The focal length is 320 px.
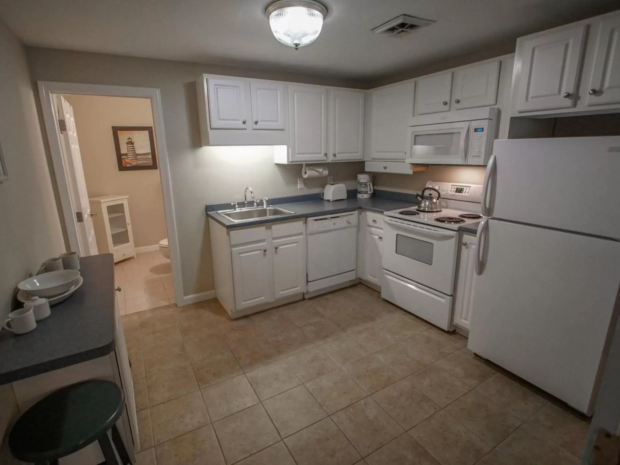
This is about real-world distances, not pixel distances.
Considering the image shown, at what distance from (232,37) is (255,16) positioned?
1.33 feet

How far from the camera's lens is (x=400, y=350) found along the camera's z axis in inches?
99.1

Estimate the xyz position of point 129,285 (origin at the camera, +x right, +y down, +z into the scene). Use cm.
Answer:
(-216, 64, 376)

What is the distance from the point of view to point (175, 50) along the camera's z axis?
2.51m

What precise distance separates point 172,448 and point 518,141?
2.65m

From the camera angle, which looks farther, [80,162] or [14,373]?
[80,162]

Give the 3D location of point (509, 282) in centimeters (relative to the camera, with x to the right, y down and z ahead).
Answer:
(130, 32, 212)

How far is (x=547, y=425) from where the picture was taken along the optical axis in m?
1.85

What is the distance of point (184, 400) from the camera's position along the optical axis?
6.64 ft

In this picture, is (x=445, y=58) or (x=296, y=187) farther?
(x=296, y=187)

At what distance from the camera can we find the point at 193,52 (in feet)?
8.46

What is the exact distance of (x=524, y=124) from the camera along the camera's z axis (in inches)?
92.3

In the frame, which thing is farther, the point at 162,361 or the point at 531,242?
the point at 162,361

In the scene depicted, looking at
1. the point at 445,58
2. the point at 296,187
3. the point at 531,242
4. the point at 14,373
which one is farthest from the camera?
the point at 296,187

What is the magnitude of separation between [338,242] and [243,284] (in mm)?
1082

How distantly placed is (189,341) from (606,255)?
283 centimetres

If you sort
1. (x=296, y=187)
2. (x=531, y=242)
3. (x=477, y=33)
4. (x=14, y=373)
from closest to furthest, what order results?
1. (x=14, y=373)
2. (x=531, y=242)
3. (x=477, y=33)
4. (x=296, y=187)

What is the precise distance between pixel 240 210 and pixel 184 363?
1514 millimetres

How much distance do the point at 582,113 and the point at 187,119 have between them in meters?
2.96

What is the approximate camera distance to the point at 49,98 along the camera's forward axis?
2395 mm

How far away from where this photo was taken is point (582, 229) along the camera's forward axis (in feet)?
5.80

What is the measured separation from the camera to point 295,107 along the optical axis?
124 inches

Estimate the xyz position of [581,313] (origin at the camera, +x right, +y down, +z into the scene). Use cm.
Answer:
(151, 45, 182)
